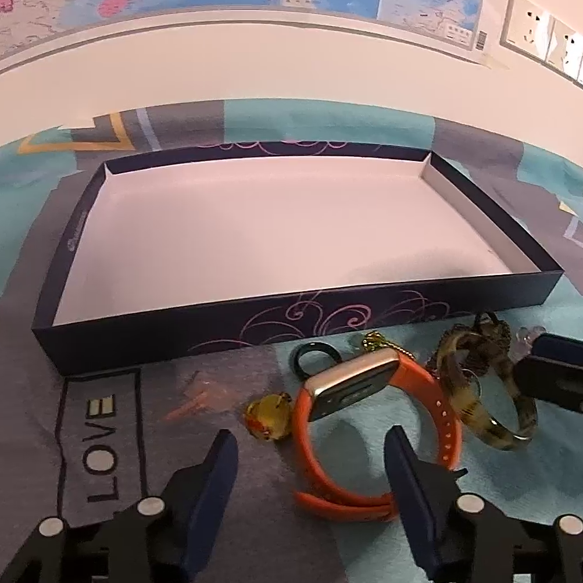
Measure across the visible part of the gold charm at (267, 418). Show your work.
True size ≈ 1.7 cm
Endpoints: (266, 395), (269, 440)
Size in pixels = √((269 - 266)² + (440 - 395)²) = 45 px
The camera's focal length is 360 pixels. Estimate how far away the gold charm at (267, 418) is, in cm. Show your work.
Distance = focal length · true size / size in pixels = 360 · 1.7 / 45 = 13.6 cm
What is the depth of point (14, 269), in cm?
17.7
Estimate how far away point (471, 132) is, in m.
0.383
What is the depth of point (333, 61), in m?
0.302
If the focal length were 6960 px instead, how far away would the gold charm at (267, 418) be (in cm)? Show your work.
Distance = focal length · true size / size in pixels = 6960 · 1.7 / 45 = 262.9 cm
